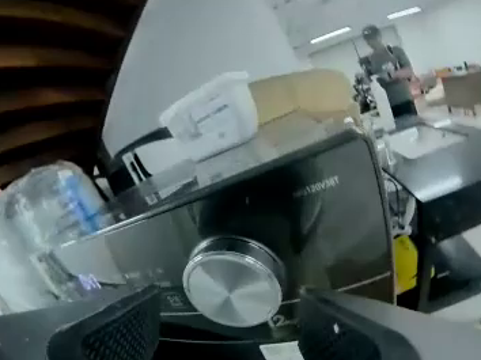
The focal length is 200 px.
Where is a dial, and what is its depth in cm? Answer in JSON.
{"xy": [233, 284], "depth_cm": 11.5}
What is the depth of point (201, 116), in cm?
29.3
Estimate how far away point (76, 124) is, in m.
1.483
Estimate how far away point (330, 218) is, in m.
0.105
